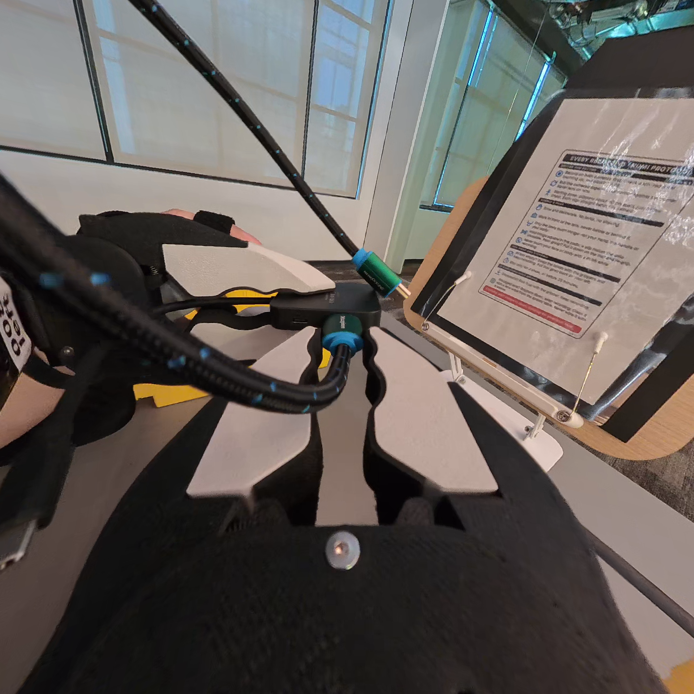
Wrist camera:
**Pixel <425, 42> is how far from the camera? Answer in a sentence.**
It's about 2592mm away.

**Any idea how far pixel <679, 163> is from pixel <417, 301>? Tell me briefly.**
Straight line: 285mm.

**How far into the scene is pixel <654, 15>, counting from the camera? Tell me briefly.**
Depth: 2649mm.

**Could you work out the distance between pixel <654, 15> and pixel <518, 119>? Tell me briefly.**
About 1725mm.

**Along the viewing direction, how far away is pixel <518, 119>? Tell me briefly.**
4316mm, roughly.

